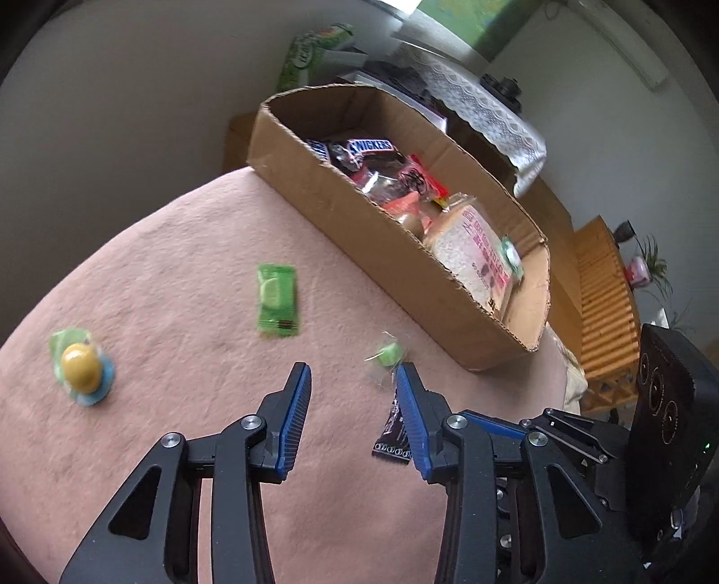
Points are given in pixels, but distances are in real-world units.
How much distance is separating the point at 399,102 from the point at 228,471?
33.1 cm

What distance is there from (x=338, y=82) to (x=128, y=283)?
2.130 ft

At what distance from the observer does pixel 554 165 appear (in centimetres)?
161.9

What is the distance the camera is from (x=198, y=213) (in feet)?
0.55

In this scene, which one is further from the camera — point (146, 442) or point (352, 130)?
point (352, 130)

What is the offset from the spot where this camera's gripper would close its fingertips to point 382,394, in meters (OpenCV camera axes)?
(0.018, 0.027, 0.040)

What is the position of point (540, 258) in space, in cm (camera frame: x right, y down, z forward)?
(19.4, -4.2, 23.8)

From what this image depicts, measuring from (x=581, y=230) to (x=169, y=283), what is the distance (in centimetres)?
229.2

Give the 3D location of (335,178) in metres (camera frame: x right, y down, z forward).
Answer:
(-0.011, -0.070, 0.149)

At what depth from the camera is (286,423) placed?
0.08m

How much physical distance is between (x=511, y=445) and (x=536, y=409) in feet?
0.74

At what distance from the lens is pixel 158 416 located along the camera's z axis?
0.11 meters

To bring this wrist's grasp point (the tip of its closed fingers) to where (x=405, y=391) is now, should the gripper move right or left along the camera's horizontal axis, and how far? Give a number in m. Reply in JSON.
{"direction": "right", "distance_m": 0.020}

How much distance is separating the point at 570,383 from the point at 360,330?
88.4 cm

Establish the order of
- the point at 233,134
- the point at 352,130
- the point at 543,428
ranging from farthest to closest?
the point at 233,134 > the point at 352,130 > the point at 543,428

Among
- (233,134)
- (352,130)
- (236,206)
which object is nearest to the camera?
(236,206)

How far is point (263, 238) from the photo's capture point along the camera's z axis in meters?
0.18

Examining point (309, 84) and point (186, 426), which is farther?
point (309, 84)

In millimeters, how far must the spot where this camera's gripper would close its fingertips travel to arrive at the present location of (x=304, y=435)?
51

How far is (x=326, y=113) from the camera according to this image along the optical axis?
0.23 meters

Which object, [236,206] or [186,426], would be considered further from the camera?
[236,206]

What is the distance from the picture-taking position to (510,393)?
21.6 centimetres

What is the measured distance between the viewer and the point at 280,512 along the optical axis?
115mm

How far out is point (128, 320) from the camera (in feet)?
0.40

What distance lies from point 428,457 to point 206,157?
848mm

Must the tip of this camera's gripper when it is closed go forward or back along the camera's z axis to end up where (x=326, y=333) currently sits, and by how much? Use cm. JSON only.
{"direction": "forward", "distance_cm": 4.2}

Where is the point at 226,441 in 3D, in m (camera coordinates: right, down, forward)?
(-0.039, 0.043, 0.069)
